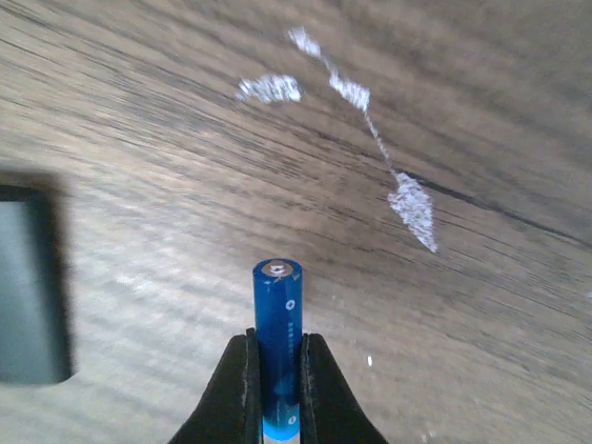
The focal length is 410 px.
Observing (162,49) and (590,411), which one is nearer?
(162,49)

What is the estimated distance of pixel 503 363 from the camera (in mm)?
126

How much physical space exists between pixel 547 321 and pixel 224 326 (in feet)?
0.31

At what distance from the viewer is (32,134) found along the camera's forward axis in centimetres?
10.9

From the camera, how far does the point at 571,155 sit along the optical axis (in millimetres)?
107

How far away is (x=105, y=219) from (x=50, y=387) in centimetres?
6.4

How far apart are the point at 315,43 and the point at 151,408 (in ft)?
0.40

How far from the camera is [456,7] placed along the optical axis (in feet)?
0.32

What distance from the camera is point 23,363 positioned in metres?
0.12

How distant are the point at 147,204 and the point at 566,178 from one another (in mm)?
114

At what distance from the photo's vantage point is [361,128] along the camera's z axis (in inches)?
4.19

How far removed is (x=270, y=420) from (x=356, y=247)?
1.95 inches

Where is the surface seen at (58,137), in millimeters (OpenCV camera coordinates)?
(-65, -23, 109)

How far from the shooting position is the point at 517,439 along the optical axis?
13.4 cm

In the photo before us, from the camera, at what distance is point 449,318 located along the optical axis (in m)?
0.12

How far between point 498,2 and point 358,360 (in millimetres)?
104

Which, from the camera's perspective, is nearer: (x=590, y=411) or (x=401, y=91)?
(x=401, y=91)

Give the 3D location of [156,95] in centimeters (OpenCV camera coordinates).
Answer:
(-3.6, -3.3, 10.5)

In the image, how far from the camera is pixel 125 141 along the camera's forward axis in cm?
10.9

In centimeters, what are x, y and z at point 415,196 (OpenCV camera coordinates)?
(3.2, -0.7, 11.1)

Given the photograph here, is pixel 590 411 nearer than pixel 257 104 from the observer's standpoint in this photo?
No
